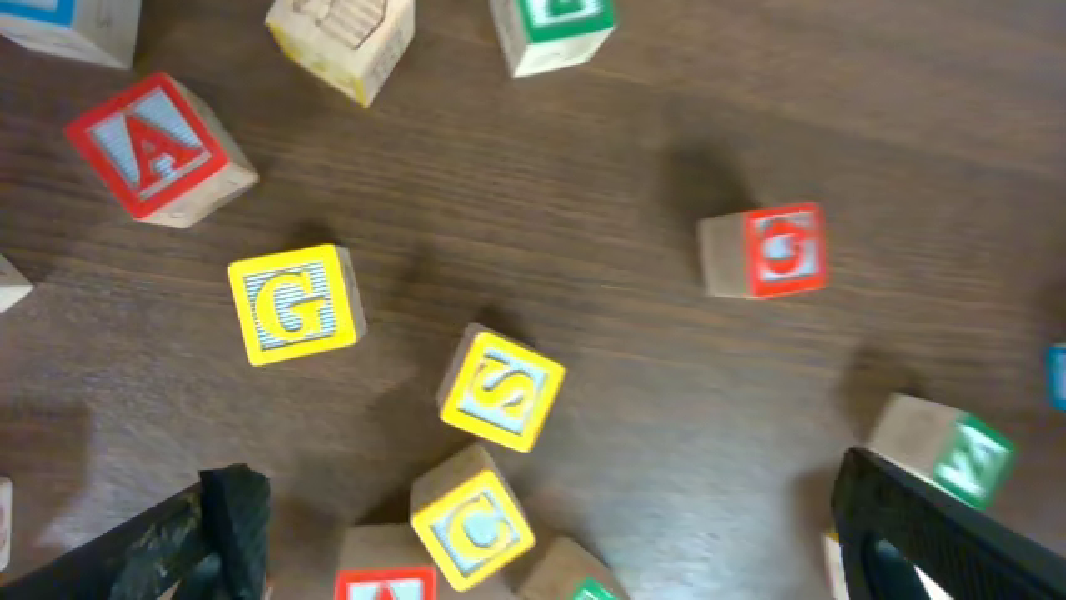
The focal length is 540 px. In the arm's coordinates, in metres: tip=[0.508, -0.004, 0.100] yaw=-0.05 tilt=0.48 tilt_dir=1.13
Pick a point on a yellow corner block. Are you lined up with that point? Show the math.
Yellow corner block: pixel (505, 380)
Where the gripper would land: (483, 405)
Offset right in the image ≈ 0.007 m
Offset up in the image ≈ 0.007 m
Image right, in the arm's axes = (cos(yaw), sin(yaw)) = (cos(-0.05), sin(-0.05)) = (0.999, -0.050)
Image up, in the arm's axes = (-sin(yaw), cos(yaw)) = (0.050, 0.999)
Move = offset right * image right + offset up * image up = 0.007 * (0.999, -0.050) + 0.007 * (0.050, 0.999) = (0.007, 0.007) m
New position = tip + move = (0.508, -0.004) + (0.007, 0.007) = (0.515, 0.003) m
Length of the move = sqrt(0.007^2 + 0.007^2) = 0.010 m
Lined up (within 0.02 m)? 0.010 < 0.02, so yes
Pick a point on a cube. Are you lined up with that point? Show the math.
Cube: pixel (293, 285)
Where the gripper would land: (483, 405)
Offset right in the image ≈ -0.056 m
Offset up in the image ≈ 0.036 m
Image right, in the arm's axes = (cos(yaw), sin(yaw)) = (cos(-0.05), sin(-0.05)) = (0.999, -0.050)
Image up, in the arm's axes = (-sin(yaw), cos(yaw)) = (0.050, 0.999)
Move = offset right * image right + offset up * image up = -0.056 * (0.999, -0.050) + 0.036 * (0.050, 0.999) = (-0.054, 0.039) m
New position = tip + move = (0.508, -0.004) + (-0.054, 0.039) = (0.454, 0.035) m
Length of the move = sqrt((-0.054)^2 + 0.039^2) = 0.067 m
Lined up (within 0.02 m)? 0.067 >= 0.02, so no
